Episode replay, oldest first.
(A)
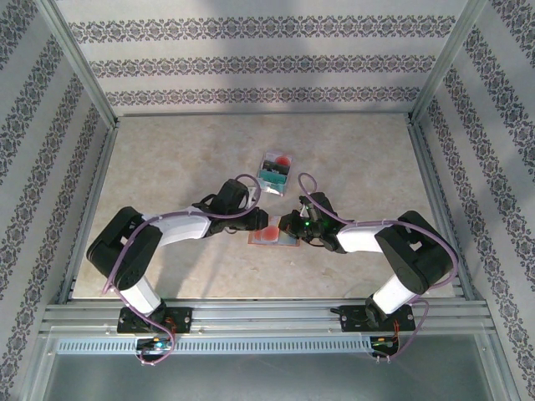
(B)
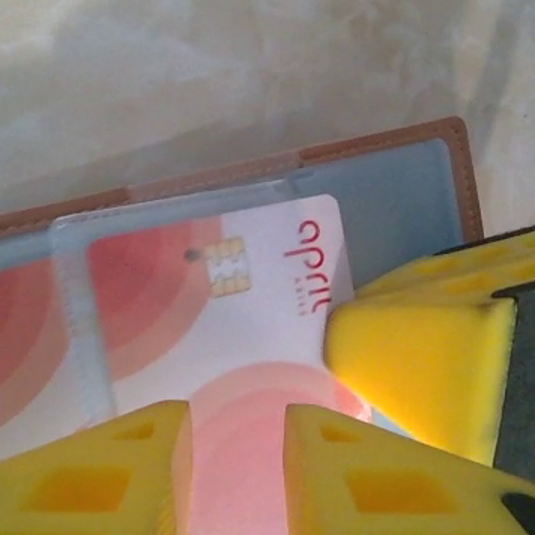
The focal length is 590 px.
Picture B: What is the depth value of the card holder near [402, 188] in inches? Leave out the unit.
5.9
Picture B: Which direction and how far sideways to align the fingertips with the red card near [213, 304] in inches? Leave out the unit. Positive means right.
-0.2
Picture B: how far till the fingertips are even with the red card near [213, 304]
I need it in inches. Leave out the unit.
1.2
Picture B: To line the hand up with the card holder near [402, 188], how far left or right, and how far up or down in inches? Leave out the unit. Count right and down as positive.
[1.6, -0.5]
